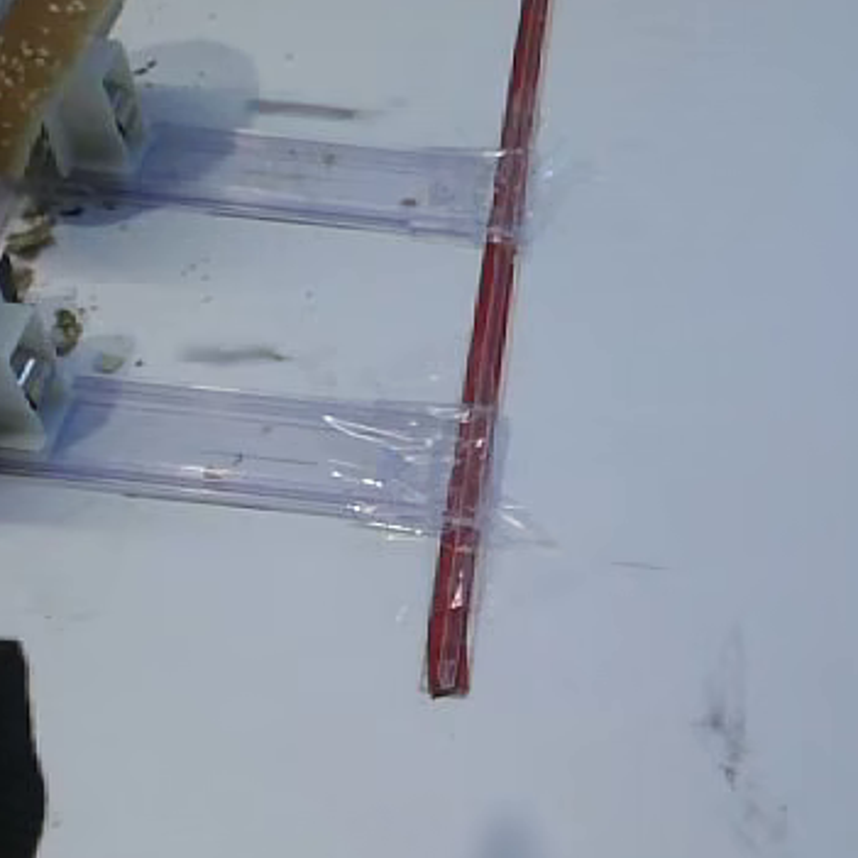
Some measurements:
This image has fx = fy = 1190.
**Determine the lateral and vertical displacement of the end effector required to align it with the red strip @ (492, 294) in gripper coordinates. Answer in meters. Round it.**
0.01 m to the right / 0.03 m down

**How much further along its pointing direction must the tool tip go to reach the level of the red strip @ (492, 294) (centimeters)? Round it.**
26 cm

